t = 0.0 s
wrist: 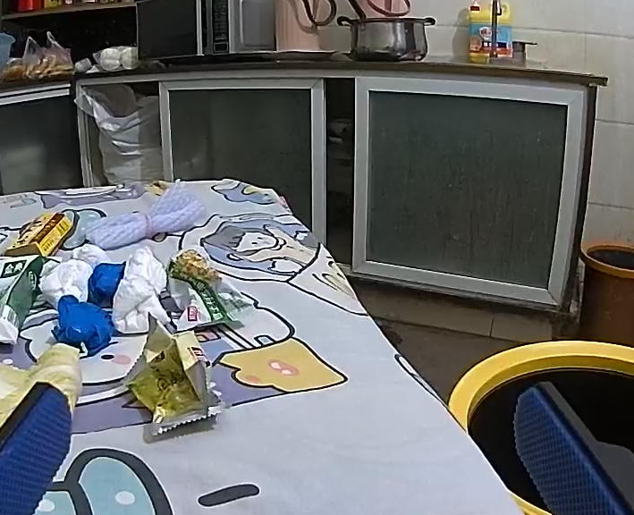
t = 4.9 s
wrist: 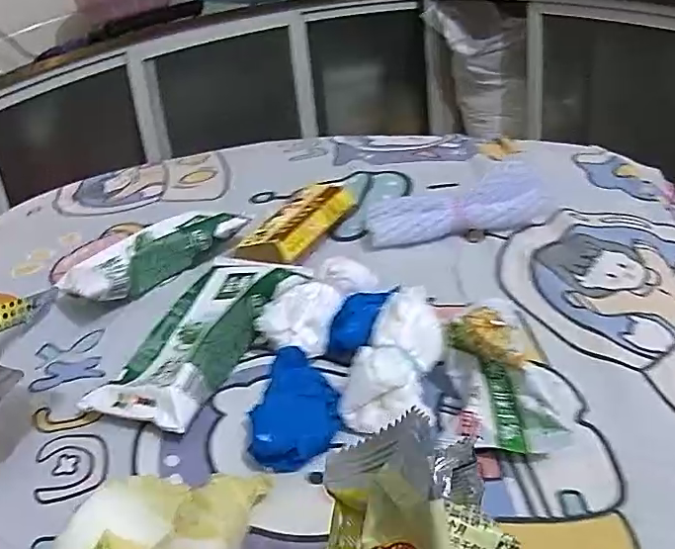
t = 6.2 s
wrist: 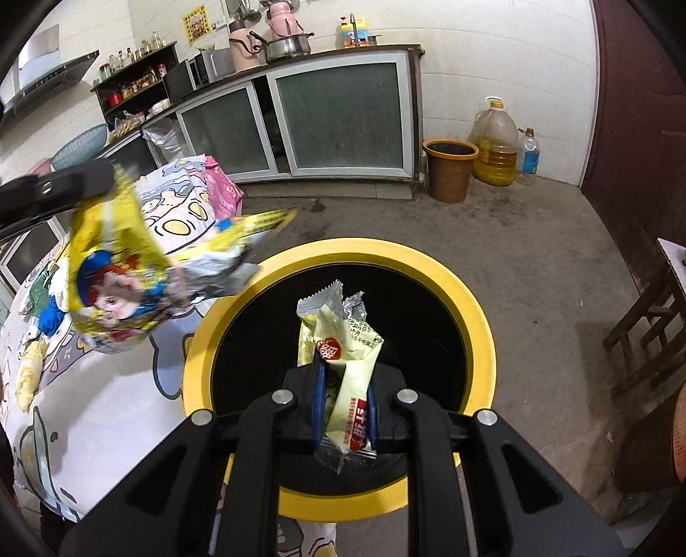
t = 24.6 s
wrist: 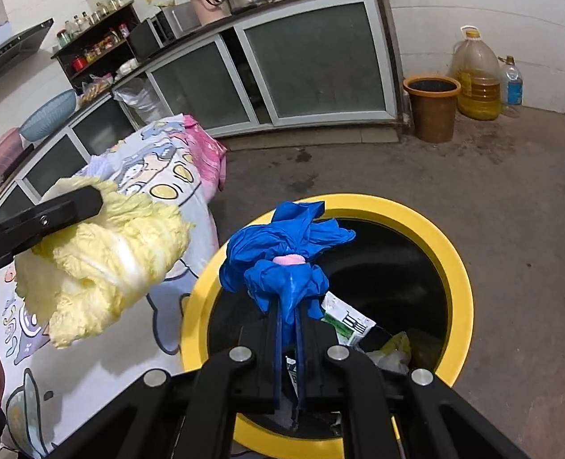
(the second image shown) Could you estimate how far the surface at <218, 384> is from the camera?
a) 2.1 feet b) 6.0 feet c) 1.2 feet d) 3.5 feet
c) 1.2 feet
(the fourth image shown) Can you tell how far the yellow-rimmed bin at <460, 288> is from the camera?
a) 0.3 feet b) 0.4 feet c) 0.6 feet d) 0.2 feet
c) 0.6 feet
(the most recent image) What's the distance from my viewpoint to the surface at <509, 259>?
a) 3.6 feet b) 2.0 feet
b) 2.0 feet
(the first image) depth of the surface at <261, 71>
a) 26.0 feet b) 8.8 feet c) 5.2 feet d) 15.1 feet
c) 5.2 feet
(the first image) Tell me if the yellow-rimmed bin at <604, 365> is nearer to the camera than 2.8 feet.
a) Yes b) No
a) Yes
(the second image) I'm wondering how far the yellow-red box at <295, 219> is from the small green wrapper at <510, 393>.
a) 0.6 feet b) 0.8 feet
b) 0.8 feet
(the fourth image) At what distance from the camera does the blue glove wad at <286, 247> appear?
0.4 feet
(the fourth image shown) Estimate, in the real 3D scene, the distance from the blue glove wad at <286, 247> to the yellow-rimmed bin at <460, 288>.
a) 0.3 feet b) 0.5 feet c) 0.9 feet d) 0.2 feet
b) 0.5 feet
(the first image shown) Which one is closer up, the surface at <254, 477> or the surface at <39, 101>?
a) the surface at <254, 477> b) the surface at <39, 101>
a) the surface at <254, 477>
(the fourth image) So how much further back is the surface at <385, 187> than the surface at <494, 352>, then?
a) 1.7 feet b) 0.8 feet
a) 1.7 feet
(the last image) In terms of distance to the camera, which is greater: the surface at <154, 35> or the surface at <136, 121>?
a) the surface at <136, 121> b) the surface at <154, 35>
a) the surface at <136, 121>
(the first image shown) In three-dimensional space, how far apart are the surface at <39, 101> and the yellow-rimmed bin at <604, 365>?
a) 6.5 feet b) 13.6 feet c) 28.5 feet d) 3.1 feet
a) 6.5 feet
